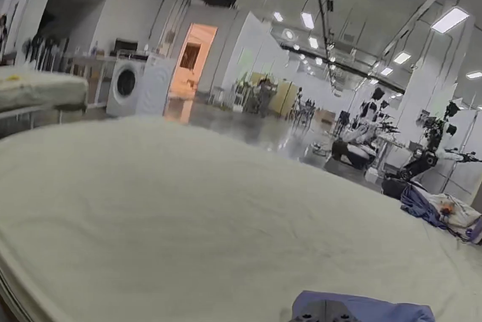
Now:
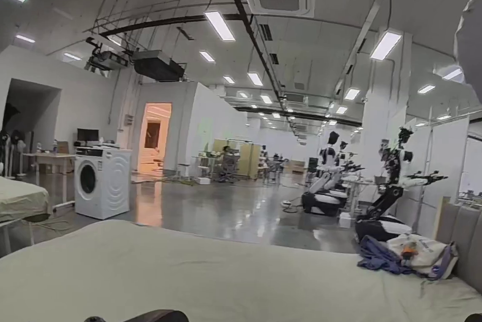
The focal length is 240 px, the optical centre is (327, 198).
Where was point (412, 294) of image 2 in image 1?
[450, 245]
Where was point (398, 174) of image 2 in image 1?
[437, 144]
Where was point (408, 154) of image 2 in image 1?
[452, 127]
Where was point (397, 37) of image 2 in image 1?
[463, 16]
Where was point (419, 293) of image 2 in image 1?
[455, 246]
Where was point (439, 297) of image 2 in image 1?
[472, 255]
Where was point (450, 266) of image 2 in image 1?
[481, 233]
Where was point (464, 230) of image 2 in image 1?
out of view
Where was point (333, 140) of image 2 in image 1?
[378, 97]
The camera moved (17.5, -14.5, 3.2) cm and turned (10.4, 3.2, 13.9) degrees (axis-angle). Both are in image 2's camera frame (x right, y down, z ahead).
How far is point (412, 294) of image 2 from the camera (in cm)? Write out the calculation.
In image 1: (450, 245)
Lens distortion: too large to triangulate
Estimated depth ≈ 86.9 cm
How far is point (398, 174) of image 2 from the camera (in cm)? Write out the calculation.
In image 1: (437, 144)
Lens distortion: too large to triangulate
Estimated depth ≈ 276.7 cm
